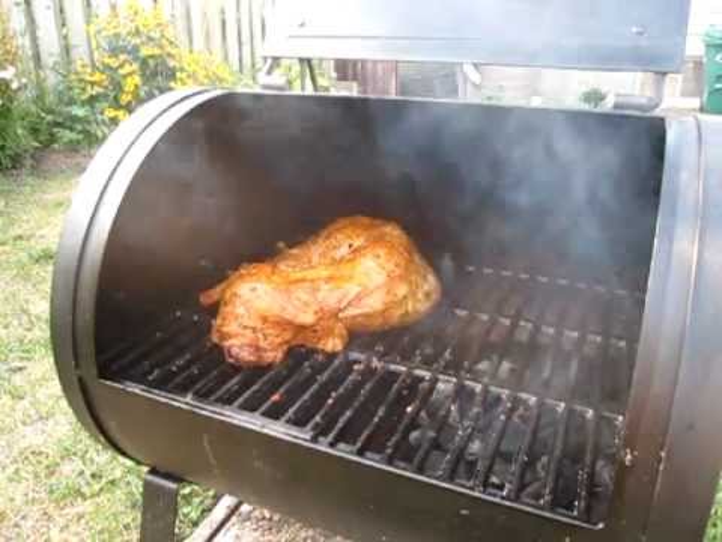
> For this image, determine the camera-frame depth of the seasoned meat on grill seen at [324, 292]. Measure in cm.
~117.1 cm.
